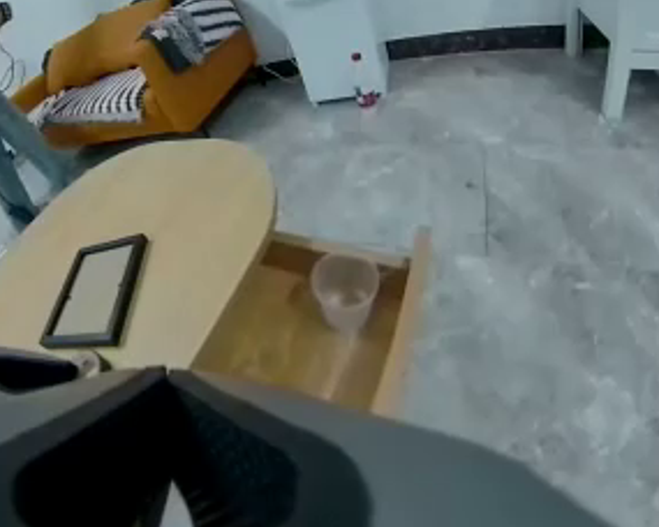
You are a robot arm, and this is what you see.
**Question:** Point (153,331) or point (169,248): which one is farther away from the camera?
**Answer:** point (169,248)

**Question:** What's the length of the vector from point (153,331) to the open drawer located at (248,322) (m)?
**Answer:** 0.138

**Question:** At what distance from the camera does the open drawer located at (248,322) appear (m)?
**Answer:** 0.431

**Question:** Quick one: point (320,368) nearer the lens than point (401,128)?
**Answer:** yep

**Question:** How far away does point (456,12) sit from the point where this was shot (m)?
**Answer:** 1.218

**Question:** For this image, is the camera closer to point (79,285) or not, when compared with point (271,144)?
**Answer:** yep

